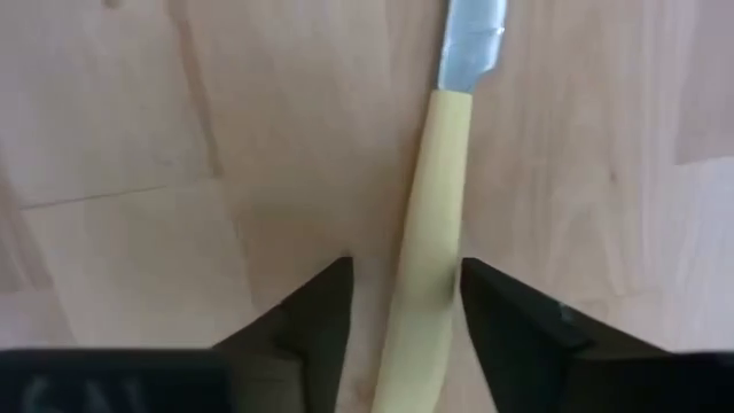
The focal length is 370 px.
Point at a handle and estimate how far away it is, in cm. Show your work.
Location: (419, 325)
Edges: (401, 249), (457, 259)
Apparent span = sqrt((457 - 401)**2 + (259 - 249)**2) = 57 px
Actual span ~ 1.5 cm
Depth = focal length * actual span / apparent span = 370 * 1.5 / 57 = 9.7 cm
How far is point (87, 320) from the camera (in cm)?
9.5
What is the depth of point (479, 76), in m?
0.09
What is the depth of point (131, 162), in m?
0.09
